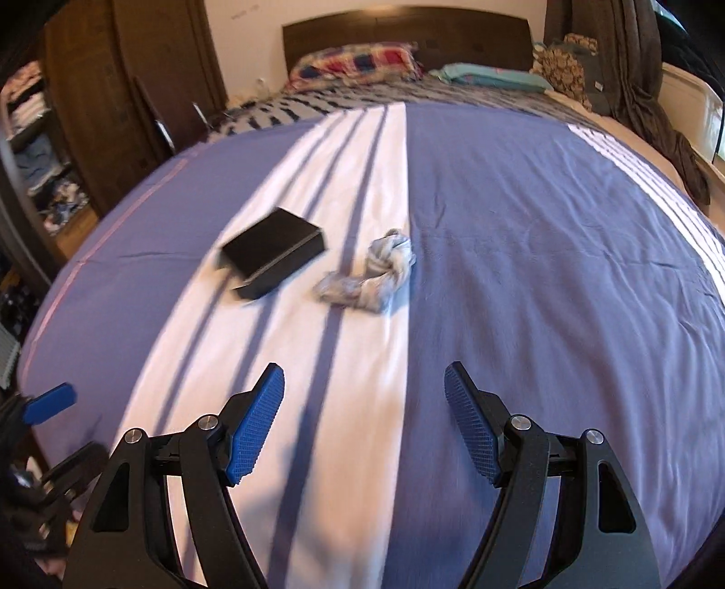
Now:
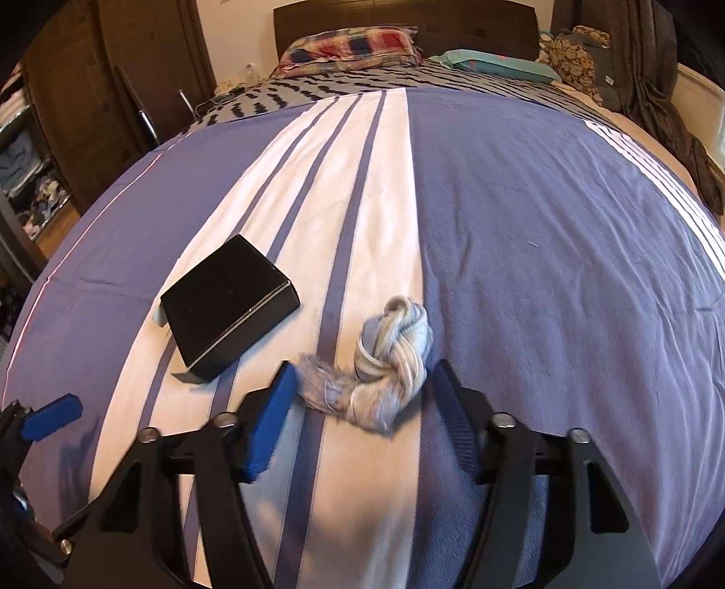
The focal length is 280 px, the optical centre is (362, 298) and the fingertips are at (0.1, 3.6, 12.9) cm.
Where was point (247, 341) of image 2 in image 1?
[288, 271]
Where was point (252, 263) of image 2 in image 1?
[291, 222]
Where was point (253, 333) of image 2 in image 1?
[292, 266]
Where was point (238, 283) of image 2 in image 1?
[282, 233]
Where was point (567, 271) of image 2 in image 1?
[518, 226]
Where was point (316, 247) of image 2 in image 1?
[335, 216]
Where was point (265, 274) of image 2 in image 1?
[301, 227]
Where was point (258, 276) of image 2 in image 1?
[296, 229]
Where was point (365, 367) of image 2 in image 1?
[372, 266]
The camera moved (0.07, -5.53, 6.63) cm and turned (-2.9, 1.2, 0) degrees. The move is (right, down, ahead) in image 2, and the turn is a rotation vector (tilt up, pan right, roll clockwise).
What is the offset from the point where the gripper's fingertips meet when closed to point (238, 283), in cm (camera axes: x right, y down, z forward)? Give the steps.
Match in image 1: (282, 233)
Lens distortion: small
Corrected for the turn = (282, 233) rotated by (2.9, -1.2, 0) degrees = (275, 217)
Disparity in y = 217 - 283 = -66 px
Pixels from centre = 217 - 298 = -81 px
Depth = (focal length * move down - pixels from centre * move ahead) / disparity = (280 * (-5.53) - (-81) * 6.63) / (-66) = (-1548.4 - (-537.03)) / (-66) = -1011.37 / (-66) = 15.3 cm
Right of the camera ≈ -7.2 cm
Down from the camera ≈ -0.9 cm
From the fingertips = (right, down, depth) - fingertips = (-7.2, -0.9, 15.3) - (0.1, 3.6, 12.9) = (-7.3, -4.5, 2.4) cm
Would closing now pinch that exact spot? no
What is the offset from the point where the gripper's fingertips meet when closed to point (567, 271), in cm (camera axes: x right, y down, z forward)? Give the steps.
Match in image 1: (518, 226)
Lens distortion: too large to triangulate
Depth by eye ≈ 14.4 cm
Right of the camera ≈ 13.2 cm
Down from the camera ≈ -1.7 cm
From the fingertips = (right, down, depth) - fingertips = (13.2, -1.7, 14.4) - (0.1, 3.6, 12.9) = (13.1, -5.3, 1.5) cm
Would closing now pinch that exact spot? no
